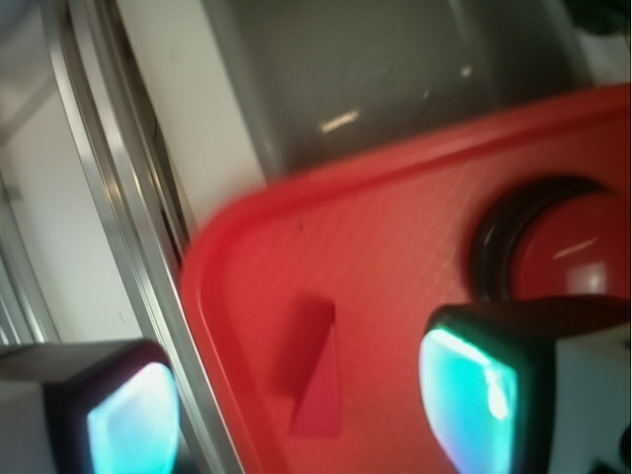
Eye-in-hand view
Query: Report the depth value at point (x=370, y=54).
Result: Approximately 160 millimeters
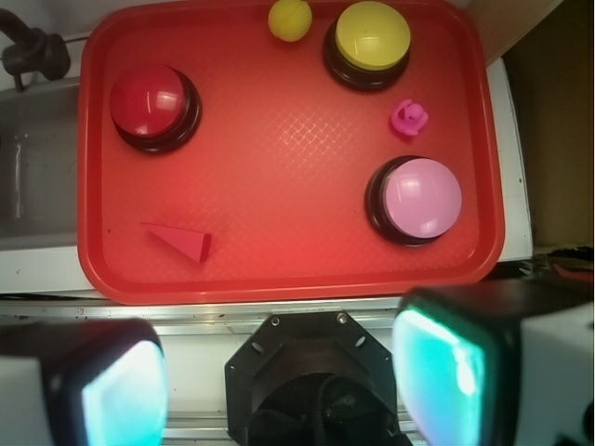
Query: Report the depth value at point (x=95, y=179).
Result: Approximately 291 millimeters
